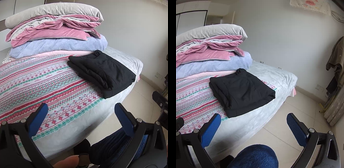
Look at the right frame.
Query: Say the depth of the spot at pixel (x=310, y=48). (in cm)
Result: 105.4 centimeters.
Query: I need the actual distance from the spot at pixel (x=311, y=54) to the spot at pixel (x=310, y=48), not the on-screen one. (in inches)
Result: 4.3 inches.
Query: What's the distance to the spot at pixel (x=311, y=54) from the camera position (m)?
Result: 1.081 meters.
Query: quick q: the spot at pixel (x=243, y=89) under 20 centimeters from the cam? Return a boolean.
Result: False
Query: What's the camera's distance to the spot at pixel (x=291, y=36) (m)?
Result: 1.192 meters.
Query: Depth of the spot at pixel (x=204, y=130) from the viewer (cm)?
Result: 5.6 centimeters.
